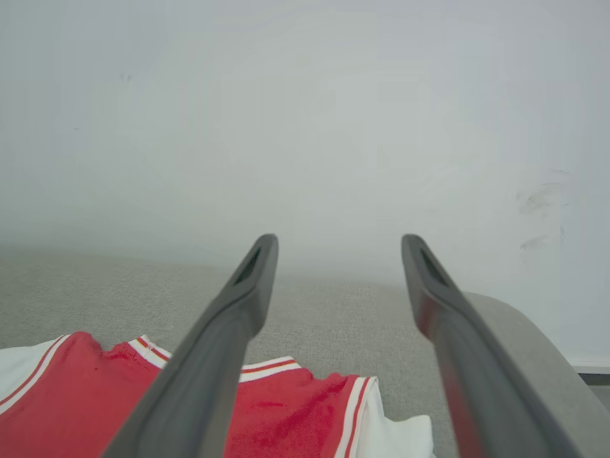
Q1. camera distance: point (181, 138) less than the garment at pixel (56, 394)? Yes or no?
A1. No

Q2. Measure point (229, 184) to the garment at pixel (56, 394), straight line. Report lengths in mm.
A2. Approximately 395 millimetres.

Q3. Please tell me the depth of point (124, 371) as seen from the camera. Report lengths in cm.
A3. The depth is 27.9 centimetres.

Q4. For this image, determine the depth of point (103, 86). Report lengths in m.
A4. Estimated at 0.543 metres.

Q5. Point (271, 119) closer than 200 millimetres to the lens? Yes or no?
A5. No

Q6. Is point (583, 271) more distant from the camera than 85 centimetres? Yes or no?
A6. No

